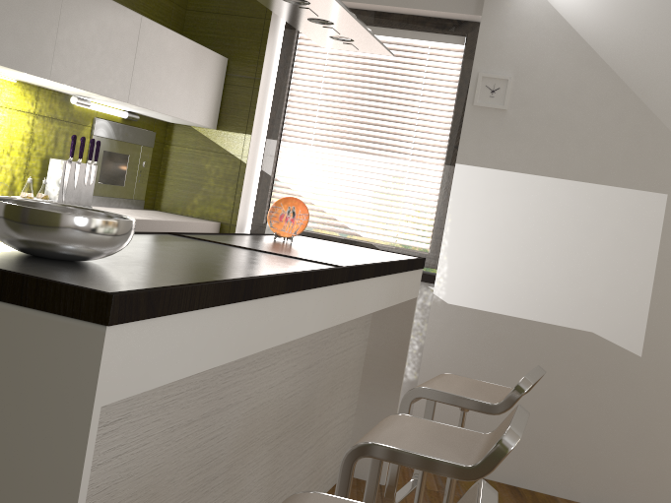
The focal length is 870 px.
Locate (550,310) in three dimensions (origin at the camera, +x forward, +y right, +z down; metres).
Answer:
(4.62, 1.13, 0.31)

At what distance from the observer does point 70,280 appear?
1552mm

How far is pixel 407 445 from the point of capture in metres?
2.32

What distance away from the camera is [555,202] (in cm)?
460

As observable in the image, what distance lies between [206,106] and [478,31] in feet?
5.33

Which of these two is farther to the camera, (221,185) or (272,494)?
(221,185)

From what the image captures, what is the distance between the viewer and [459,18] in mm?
4950

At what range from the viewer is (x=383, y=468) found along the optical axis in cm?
432

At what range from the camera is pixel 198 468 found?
251cm

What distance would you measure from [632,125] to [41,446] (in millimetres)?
3750

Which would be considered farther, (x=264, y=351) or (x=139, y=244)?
(x=264, y=351)

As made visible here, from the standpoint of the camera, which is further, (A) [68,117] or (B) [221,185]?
(B) [221,185]

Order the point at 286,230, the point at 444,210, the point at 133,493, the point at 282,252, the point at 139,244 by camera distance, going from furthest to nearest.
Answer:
the point at 444,210, the point at 286,230, the point at 282,252, the point at 139,244, the point at 133,493

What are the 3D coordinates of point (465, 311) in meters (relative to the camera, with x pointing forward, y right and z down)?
(4.74, 0.70, 0.32)

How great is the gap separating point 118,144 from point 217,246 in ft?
7.23

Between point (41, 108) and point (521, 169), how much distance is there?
8.05ft

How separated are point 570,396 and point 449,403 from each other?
1.74 metres

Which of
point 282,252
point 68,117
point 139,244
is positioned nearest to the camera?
point 139,244

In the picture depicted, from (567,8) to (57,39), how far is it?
2.60 m

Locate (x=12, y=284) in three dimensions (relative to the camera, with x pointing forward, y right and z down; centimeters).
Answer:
(150, -55, 6)

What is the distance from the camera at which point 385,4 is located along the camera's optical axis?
495 cm

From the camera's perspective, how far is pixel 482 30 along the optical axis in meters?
4.69

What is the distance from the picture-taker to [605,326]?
4.54 meters
